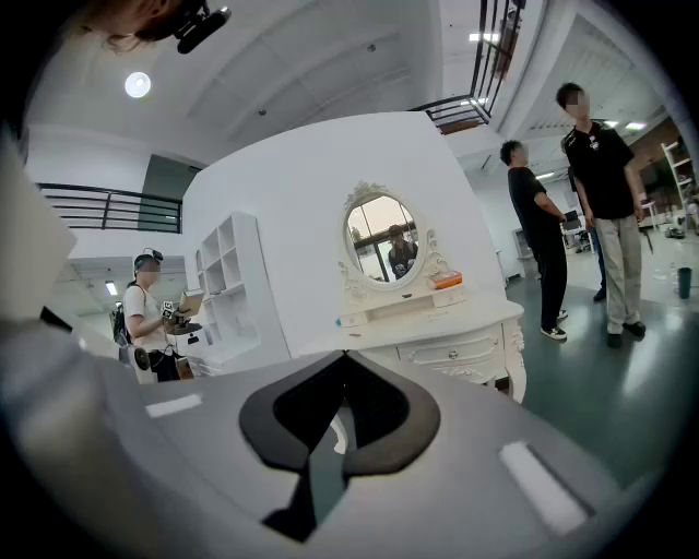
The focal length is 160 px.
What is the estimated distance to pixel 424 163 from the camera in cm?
85.8

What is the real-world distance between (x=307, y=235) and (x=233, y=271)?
2.700 feet

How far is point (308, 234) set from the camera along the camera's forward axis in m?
1.205

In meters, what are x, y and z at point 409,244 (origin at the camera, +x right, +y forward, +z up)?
(0.360, 0.942, 0.185)

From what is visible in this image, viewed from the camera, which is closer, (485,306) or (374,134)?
(485,306)

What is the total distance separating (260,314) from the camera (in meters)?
1.241

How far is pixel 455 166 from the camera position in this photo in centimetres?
80.5

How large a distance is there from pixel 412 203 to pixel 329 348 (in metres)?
0.908

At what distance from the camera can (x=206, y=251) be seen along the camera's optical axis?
1.495 m

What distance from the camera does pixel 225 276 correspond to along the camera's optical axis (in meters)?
1.299

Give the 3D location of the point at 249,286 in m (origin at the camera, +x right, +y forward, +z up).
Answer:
(-0.807, 1.224, -0.095)

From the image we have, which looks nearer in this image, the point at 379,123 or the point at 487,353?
the point at 487,353

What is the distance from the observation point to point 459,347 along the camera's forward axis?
488 millimetres

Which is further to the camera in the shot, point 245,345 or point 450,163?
point 245,345

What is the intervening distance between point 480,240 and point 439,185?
0.405m

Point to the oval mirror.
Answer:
(383, 241)

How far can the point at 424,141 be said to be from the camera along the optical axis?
2.772 ft

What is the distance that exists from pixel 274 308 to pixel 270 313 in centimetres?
6.9
